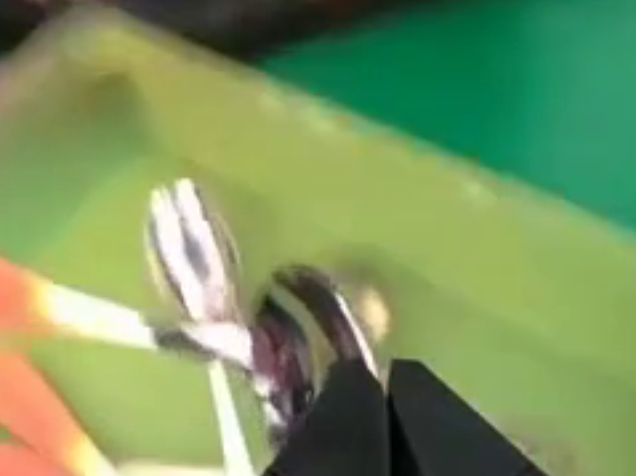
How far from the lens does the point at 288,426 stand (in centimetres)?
27.1

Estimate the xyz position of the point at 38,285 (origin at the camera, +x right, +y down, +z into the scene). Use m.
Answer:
(-0.108, 0.019, 0.329)

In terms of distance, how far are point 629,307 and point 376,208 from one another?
0.281 ft

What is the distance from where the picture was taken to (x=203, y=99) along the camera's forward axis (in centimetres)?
30.8

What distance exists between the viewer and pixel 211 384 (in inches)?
11.46

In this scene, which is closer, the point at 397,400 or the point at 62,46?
the point at 397,400

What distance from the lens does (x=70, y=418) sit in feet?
0.96

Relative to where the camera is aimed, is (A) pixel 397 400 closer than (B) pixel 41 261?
Yes

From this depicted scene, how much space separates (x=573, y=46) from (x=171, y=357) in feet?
0.66

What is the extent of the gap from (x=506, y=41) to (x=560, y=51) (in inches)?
0.87

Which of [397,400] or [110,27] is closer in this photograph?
[397,400]

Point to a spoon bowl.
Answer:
(307, 328)

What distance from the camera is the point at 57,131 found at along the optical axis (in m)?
0.33

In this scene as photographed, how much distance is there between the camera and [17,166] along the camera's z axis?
0.32 meters

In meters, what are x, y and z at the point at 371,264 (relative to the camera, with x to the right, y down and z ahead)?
(0.018, 0.009, 0.298)

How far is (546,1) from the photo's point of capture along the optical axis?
36.8cm

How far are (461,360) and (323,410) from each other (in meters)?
0.19

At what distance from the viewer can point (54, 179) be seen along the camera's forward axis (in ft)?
1.09
